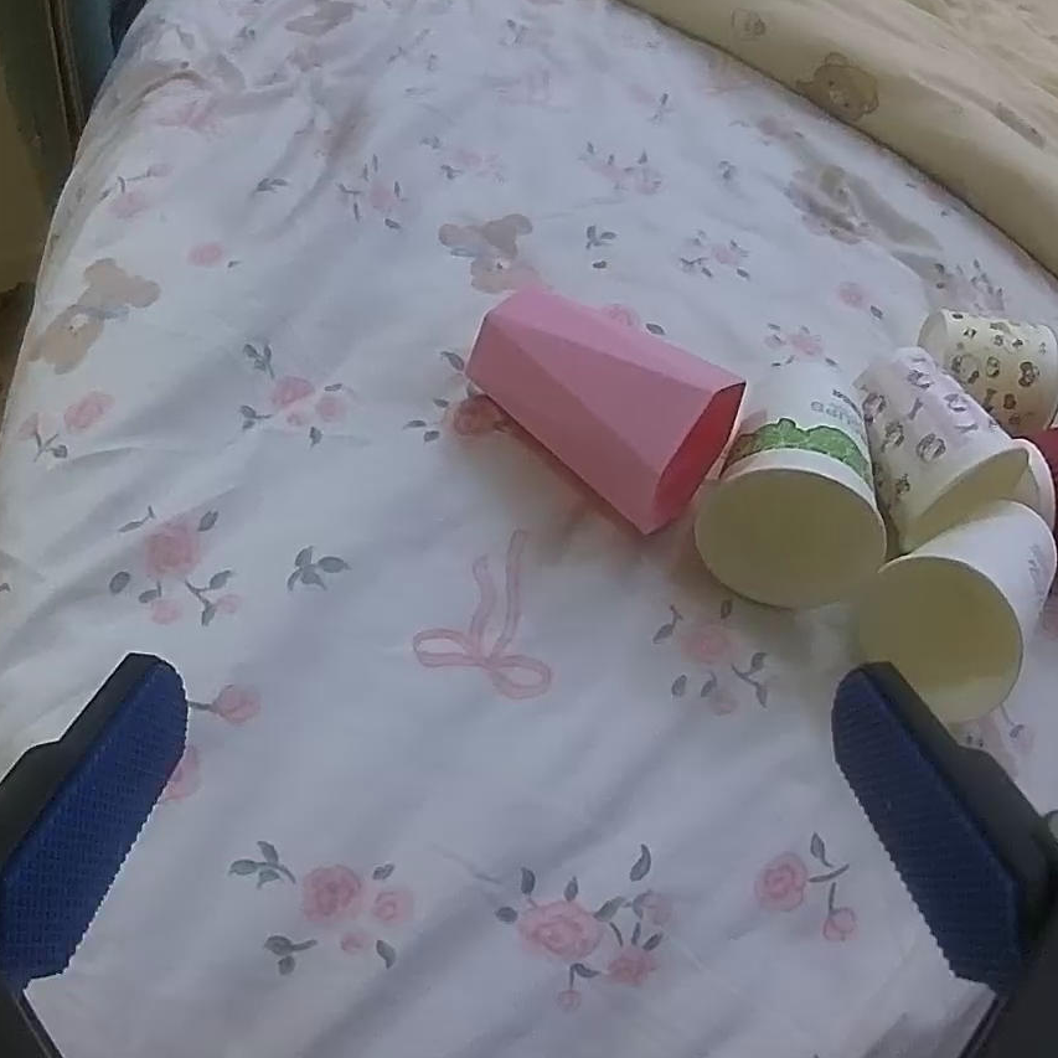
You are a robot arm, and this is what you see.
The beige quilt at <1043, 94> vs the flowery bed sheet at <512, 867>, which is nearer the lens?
the flowery bed sheet

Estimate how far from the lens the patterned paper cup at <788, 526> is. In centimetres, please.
25.7 centimetres

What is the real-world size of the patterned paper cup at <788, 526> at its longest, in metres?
0.090 metres

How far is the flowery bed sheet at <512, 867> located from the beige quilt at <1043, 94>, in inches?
29.5 inches

